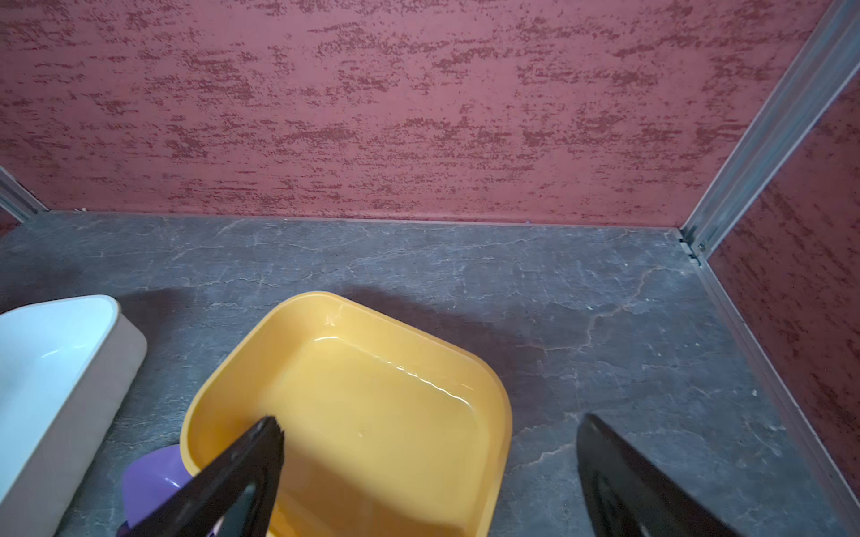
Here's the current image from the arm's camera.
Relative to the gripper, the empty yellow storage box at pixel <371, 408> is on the left.
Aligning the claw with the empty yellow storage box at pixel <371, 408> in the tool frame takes 5 centimeters to the left and 17 centimeters down.
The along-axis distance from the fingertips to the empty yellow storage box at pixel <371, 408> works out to 14 centimeters.
